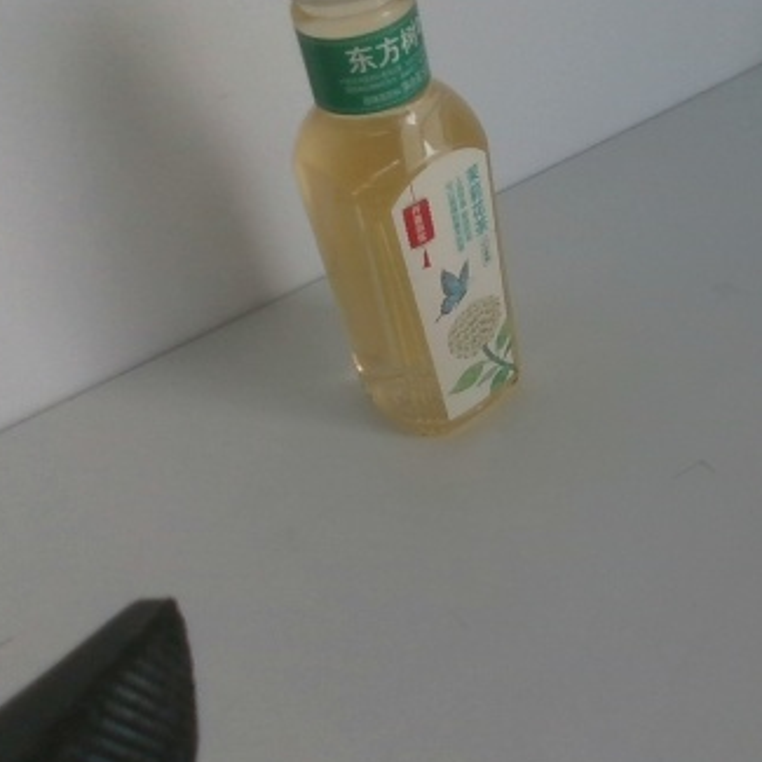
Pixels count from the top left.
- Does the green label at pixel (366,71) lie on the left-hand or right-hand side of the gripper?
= left
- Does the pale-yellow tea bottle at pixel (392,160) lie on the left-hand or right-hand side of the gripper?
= left
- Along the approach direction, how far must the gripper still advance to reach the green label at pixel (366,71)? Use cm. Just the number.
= 25.4
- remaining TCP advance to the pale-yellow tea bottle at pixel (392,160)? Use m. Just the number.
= 0.257
